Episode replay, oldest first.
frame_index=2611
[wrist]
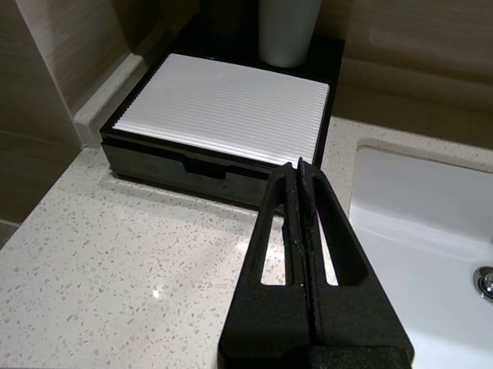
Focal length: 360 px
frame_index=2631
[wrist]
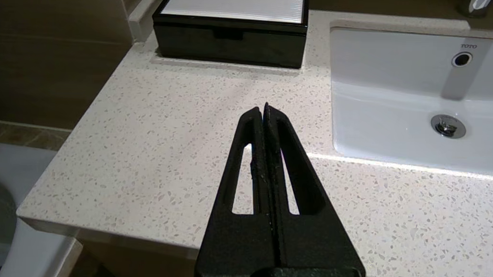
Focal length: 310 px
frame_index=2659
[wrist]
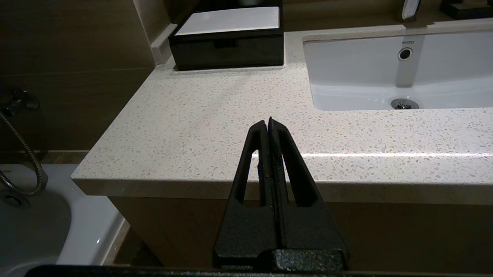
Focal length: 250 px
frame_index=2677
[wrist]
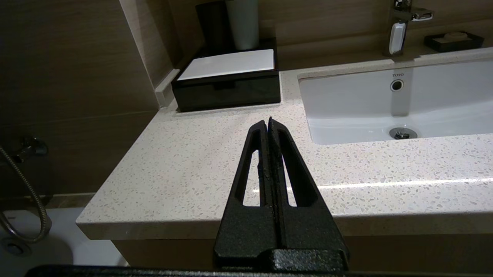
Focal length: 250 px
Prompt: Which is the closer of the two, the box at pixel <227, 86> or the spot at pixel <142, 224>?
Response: spot at pixel <142, 224>

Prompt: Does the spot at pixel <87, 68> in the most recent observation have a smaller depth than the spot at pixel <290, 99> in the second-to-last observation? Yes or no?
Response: no

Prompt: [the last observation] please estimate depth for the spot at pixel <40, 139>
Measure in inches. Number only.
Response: 25.7

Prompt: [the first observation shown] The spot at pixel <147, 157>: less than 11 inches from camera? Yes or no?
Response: no

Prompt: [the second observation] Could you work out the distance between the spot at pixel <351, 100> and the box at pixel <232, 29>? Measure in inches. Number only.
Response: 11.8

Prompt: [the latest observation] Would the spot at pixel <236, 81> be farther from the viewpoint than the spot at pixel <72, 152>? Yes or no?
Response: no

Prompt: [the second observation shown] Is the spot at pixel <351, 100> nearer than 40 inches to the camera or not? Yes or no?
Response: yes

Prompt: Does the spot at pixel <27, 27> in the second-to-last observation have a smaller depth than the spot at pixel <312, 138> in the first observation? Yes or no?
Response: no

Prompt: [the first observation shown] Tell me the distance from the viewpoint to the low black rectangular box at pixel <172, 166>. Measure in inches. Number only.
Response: 13.8

